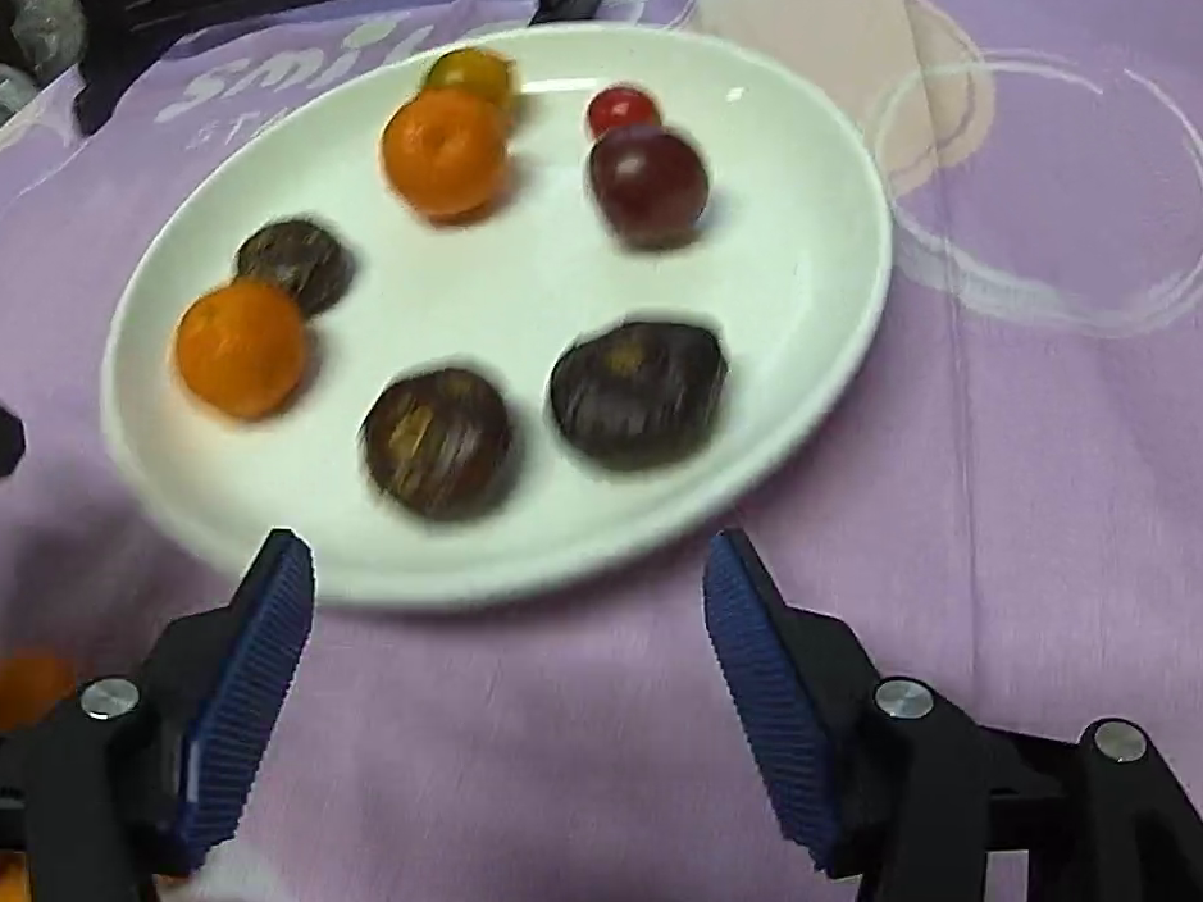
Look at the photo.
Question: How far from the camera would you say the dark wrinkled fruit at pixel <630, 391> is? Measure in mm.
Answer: roughly 185 millimetres

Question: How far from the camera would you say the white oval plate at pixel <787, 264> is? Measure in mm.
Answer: roughly 227 millimetres

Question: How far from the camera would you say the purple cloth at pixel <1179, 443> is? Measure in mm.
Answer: roughly 152 millimetres

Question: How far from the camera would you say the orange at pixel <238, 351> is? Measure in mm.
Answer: roughly 224 millimetres

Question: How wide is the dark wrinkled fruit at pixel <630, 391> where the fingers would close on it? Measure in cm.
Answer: roughly 4.1 centimetres

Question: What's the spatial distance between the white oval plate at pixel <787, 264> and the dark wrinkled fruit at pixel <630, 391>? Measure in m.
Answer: roughly 0.077 metres

